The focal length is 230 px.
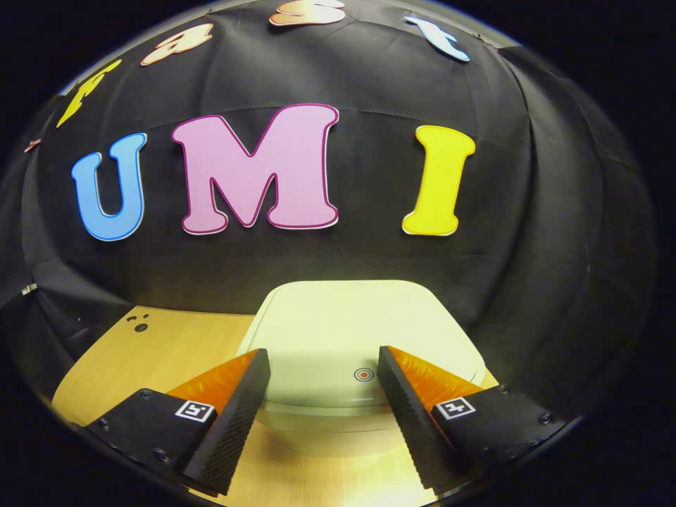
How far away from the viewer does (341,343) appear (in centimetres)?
17.7

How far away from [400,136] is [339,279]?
1.330ft

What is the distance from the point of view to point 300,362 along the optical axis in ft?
0.496

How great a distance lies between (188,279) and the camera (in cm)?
52.2

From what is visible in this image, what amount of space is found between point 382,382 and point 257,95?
1.750ft

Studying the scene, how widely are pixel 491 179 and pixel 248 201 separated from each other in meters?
0.597

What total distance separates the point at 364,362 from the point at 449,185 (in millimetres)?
473

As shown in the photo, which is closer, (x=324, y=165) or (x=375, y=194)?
(x=324, y=165)

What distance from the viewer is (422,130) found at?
0.390 m

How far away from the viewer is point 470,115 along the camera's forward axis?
37.4 cm

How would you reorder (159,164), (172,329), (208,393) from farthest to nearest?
(172,329) > (159,164) > (208,393)

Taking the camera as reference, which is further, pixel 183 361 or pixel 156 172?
pixel 183 361

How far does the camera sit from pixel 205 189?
400mm

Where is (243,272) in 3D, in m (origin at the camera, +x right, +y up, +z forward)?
(-0.236, -0.054, 0.526)

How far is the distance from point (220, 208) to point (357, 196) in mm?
295

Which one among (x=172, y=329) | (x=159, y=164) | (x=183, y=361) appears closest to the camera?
(x=159, y=164)

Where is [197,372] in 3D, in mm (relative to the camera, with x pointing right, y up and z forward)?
(-333, -326, 389)

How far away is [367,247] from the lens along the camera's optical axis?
0.520 m

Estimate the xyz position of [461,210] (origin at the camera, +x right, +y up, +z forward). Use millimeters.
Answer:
(310, 121, 492)

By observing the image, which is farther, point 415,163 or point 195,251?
point 195,251

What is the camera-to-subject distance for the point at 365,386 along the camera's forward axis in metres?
0.131

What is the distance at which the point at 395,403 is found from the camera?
93mm

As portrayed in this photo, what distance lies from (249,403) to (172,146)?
536 millimetres
